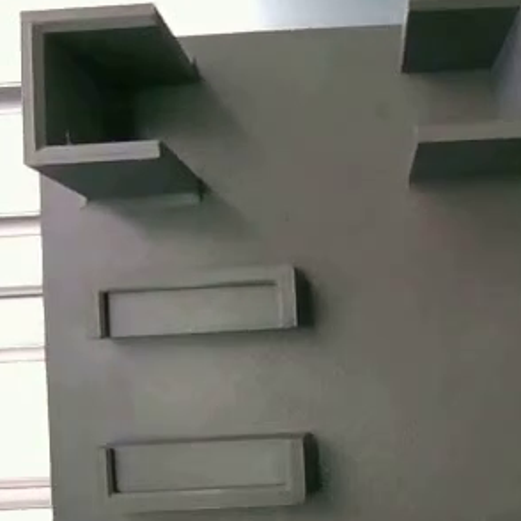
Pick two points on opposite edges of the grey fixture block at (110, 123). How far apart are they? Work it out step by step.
Real size ~ 5.1 cm
Edge pixels: (107, 8), (113, 199)
Size in the image = sqrt((113 - 107)**2 + (199 - 8)**2) = 191 px
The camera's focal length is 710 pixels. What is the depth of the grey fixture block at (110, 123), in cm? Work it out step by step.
Distance from the camera = focal length * real size / size in the image = 710 * 5.1 / 191 = 19.0 cm
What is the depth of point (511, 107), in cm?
18.5
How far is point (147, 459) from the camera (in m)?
0.193
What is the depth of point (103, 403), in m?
0.202
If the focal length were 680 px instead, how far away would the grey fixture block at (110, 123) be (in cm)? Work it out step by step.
Distance from the camera = focal length * real size / size in the image = 680 * 5.1 / 191 = 18.2 cm
